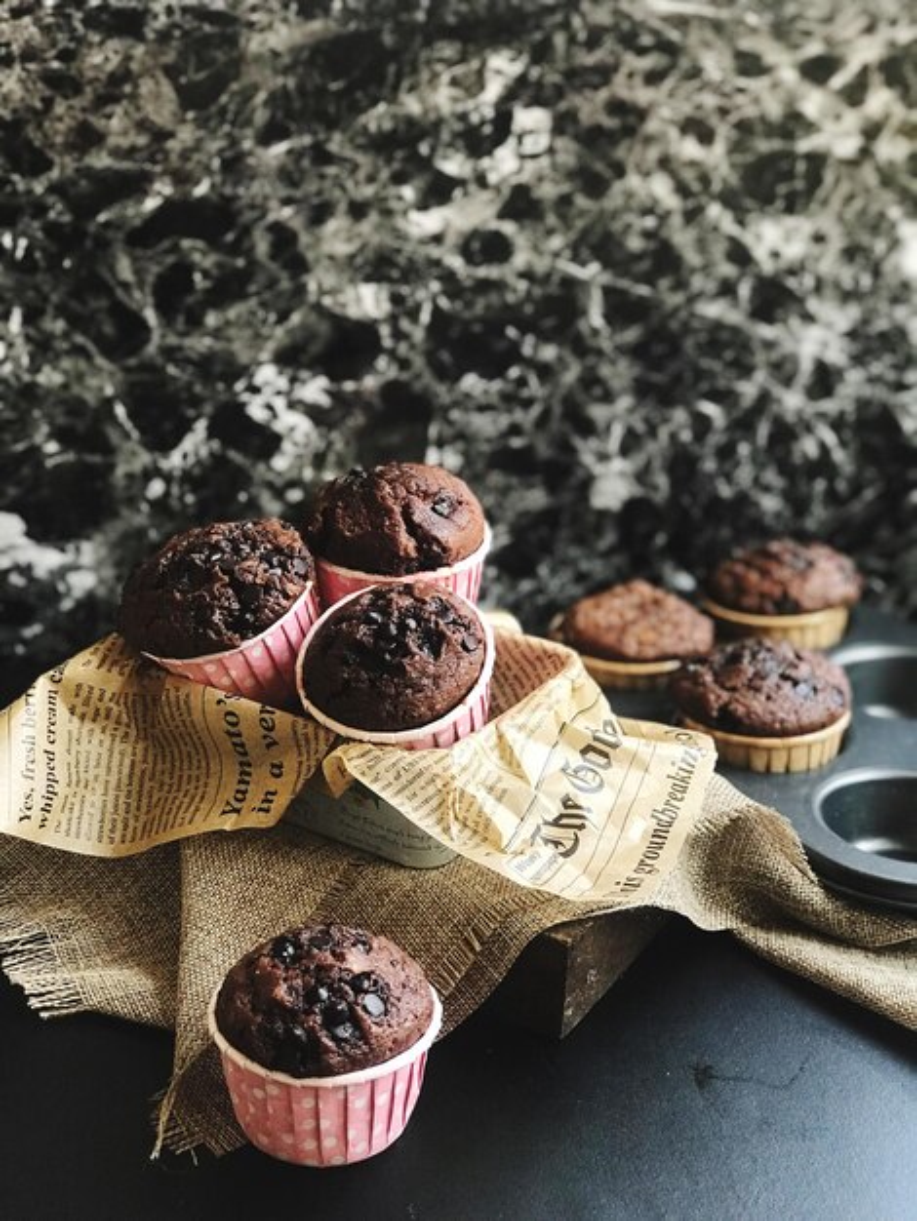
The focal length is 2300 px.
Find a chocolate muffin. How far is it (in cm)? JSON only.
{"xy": [324, 1001], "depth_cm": 67.3}
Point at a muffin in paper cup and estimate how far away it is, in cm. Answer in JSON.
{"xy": [324, 1102], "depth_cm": 66.9}
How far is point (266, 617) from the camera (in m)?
0.766
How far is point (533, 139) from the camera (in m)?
0.905
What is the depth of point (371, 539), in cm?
78.5
